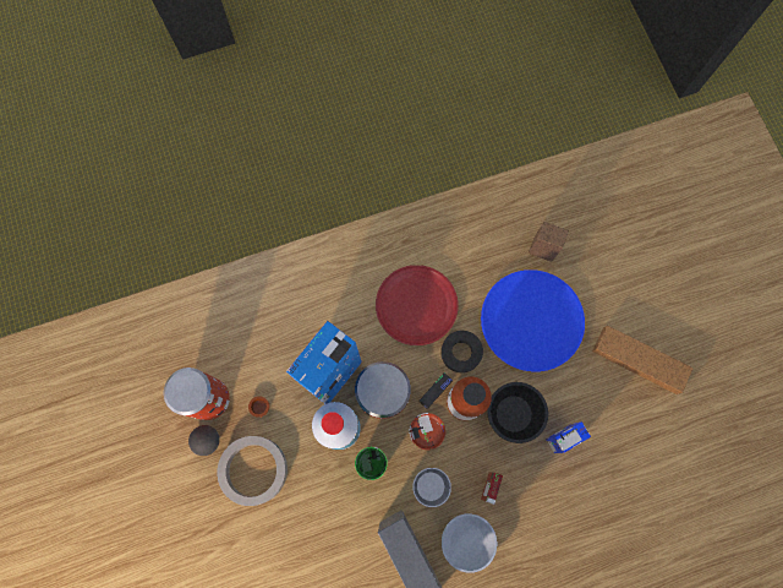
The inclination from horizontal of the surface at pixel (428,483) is 0 degrees.
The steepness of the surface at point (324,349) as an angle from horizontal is 0 degrees.
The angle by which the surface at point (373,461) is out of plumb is 89 degrees.
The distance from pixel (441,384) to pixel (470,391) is 4.5 inches.
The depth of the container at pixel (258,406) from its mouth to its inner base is 0.4 inches.
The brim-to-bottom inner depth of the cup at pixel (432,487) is 1.4 inches.
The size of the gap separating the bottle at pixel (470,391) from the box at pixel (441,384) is 0.3 inches.
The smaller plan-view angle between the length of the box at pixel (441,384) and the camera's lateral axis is 48 degrees.
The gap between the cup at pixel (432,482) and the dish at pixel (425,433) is 1.2 inches.
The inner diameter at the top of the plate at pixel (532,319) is 6.2 inches.
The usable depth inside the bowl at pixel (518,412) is 1.4 inches.
